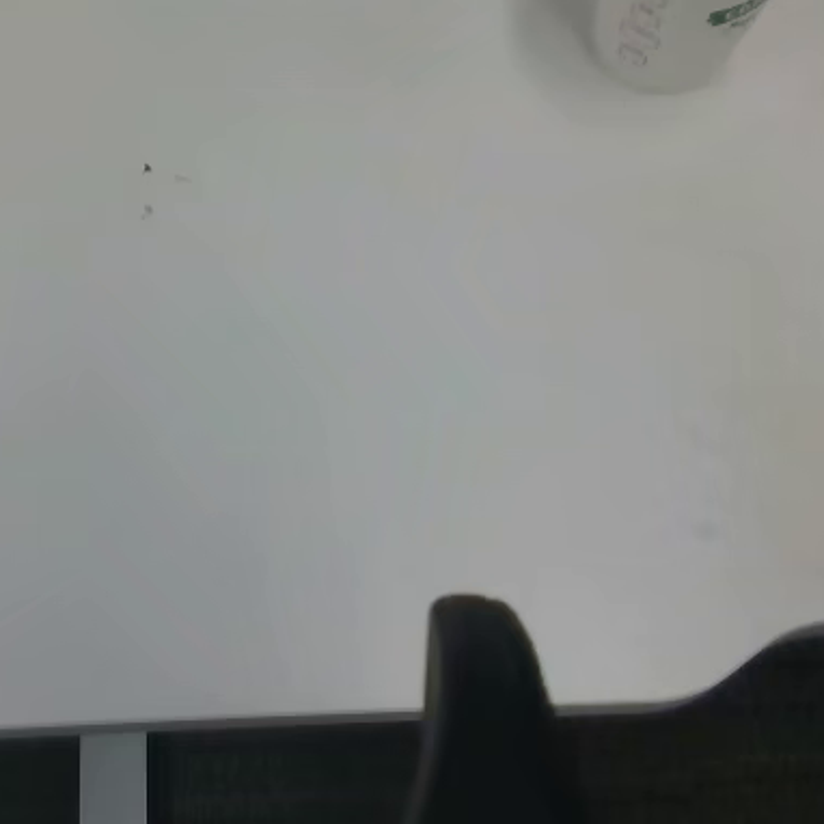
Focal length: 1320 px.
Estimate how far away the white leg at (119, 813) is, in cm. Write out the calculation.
Real span ~ 6.3 cm
Opposite edges: (80, 813), (145, 813)
Span in pixels = 145 - 80 = 65 px
Distance = focal length * real span / span in pixels = 1320 * 6.3 / 65 = 127.9 cm
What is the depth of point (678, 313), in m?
0.532
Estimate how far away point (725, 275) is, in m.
0.538
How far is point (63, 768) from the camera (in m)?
1.323
